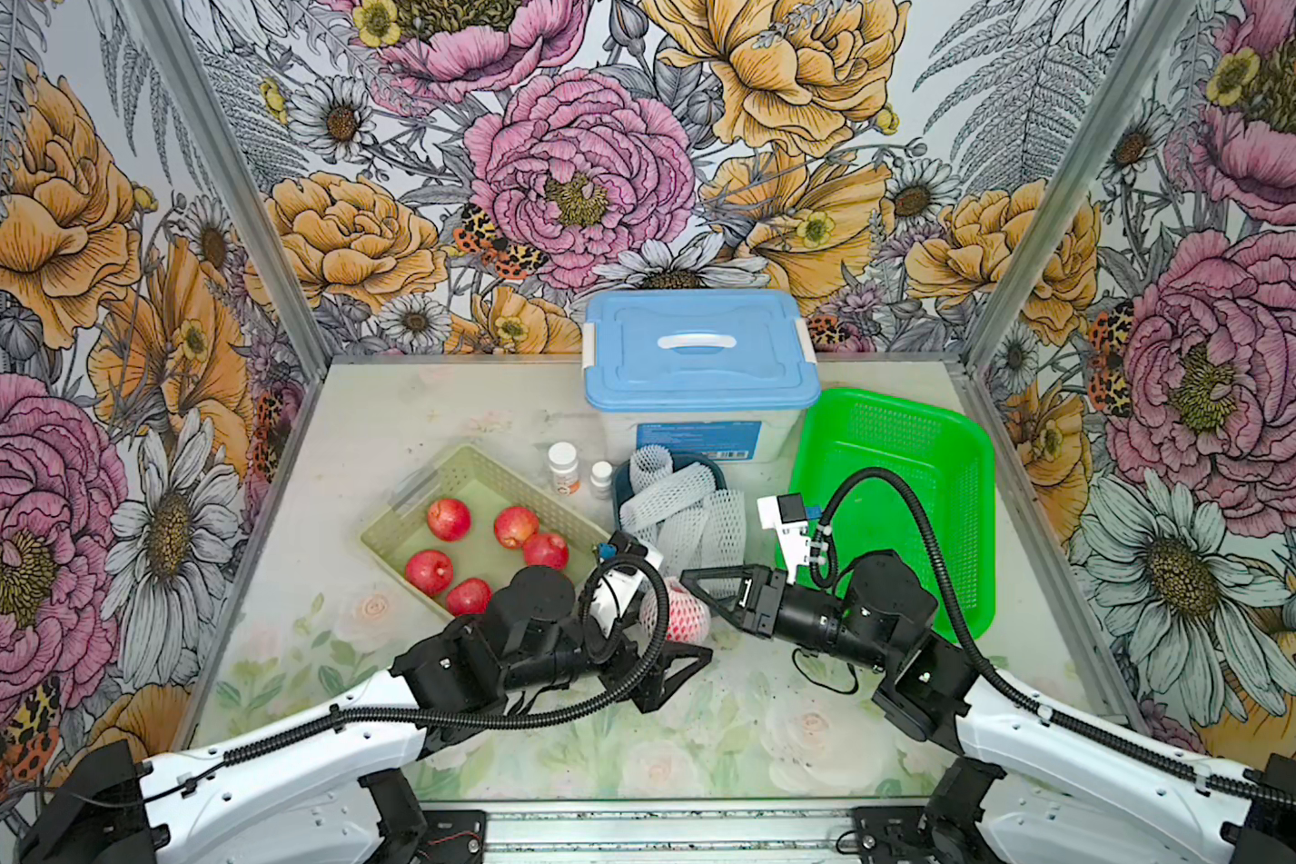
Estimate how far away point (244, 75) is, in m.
0.898
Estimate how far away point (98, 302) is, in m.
0.747
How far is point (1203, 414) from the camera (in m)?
0.793
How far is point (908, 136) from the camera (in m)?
0.969
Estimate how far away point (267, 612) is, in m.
0.941
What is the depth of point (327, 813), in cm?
60.4
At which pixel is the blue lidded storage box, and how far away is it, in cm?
(725, 374), 97.6 cm
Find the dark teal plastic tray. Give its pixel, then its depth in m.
(622, 483), 1.003 m
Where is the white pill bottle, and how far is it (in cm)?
(562, 455), 101.7 cm
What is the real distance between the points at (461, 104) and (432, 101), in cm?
3.8
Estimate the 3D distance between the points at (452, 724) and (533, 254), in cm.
76.8
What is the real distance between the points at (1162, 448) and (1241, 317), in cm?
18.3
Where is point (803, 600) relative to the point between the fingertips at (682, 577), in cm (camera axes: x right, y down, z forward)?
11.0, 0.9, -5.5
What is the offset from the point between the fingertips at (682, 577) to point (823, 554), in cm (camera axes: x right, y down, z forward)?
14.0, -2.7, -1.6
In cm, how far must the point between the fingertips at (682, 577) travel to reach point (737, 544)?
19.7
